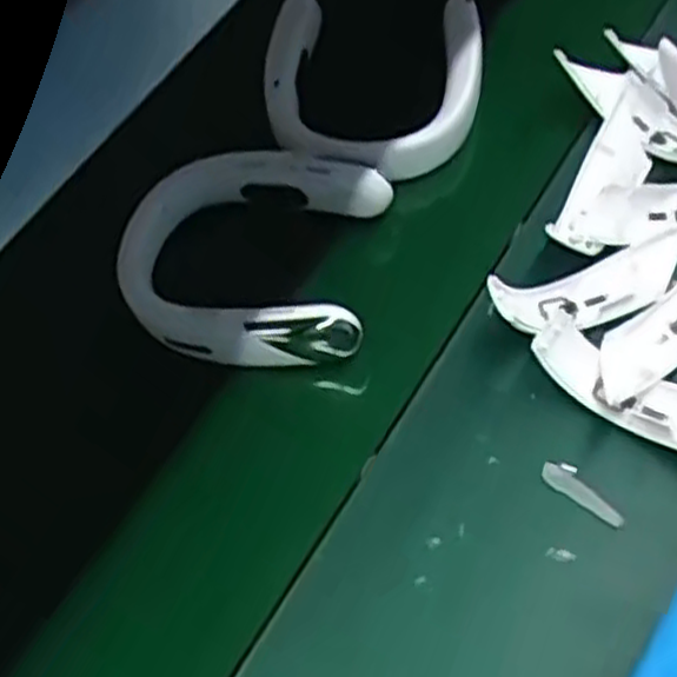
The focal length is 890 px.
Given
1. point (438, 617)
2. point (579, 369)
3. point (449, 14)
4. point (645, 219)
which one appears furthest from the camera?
point (449, 14)

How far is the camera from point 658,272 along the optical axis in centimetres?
67.1

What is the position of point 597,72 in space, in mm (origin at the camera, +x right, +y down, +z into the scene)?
(224, -228, 777)

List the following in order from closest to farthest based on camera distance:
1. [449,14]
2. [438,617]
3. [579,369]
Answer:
1. [438,617]
2. [579,369]
3. [449,14]

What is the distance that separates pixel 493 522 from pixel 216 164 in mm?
367

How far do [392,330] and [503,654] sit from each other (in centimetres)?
29.6

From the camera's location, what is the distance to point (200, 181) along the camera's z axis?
0.757 meters

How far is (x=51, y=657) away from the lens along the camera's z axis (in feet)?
2.760

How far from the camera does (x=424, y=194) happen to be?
2.520 feet

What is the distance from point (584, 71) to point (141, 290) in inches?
16.44

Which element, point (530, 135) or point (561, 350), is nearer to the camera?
point (561, 350)

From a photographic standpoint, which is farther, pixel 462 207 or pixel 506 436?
pixel 462 207

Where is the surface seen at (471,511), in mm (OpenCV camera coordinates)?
(93, 121, 613)

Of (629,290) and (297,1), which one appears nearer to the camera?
(629,290)

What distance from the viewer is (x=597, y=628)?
1.861 feet

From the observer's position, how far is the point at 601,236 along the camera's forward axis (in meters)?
0.755

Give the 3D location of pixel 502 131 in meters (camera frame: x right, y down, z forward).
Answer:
(0.141, -0.177, 0.775)

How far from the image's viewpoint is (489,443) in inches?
25.02

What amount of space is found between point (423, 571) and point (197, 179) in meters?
0.372

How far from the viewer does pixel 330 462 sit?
0.792 m

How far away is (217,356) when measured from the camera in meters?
0.696

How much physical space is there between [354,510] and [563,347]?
19.1cm

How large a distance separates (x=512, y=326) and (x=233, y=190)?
0.271 meters
